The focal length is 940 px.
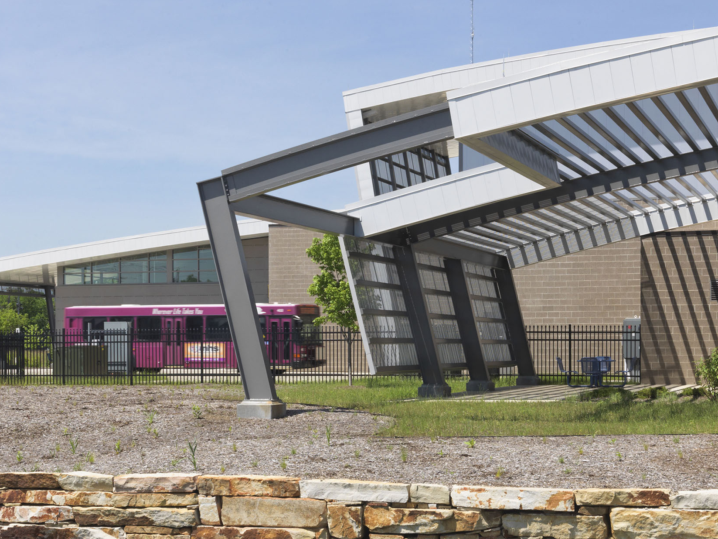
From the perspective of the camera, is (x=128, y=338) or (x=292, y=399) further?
(x=128, y=338)

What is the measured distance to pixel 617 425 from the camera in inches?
509

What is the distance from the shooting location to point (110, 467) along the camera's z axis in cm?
1097

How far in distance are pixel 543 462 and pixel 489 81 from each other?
5612mm

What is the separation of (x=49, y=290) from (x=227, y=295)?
48.5m

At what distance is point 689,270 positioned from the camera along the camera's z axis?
28226 mm

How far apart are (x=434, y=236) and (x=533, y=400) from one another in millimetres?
4685

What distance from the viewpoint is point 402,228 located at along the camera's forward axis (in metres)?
20.2

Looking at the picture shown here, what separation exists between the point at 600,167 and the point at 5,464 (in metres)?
12.6

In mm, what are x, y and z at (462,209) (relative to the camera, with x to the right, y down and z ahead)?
(2162, -1248, 19638)

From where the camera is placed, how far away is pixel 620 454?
10.3m

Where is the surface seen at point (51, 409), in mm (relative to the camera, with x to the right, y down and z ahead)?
(-5012, 2295, 15780)

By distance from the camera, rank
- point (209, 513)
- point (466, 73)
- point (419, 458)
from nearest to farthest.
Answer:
point (209, 513) < point (419, 458) < point (466, 73)

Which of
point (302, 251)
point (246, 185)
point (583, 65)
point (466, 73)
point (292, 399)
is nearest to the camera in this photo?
point (583, 65)

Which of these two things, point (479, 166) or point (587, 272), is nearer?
point (479, 166)

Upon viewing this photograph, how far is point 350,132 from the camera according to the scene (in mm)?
14495

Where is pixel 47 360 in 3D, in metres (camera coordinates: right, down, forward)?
(-12.85, 3.80, 40.10)

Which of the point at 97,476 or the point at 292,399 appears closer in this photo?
the point at 97,476

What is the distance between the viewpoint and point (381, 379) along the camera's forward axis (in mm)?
30505

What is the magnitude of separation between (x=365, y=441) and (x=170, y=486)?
3.76 meters

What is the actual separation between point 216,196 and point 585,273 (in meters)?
22.8

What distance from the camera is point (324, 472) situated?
32.7 ft

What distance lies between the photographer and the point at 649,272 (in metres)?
28.5
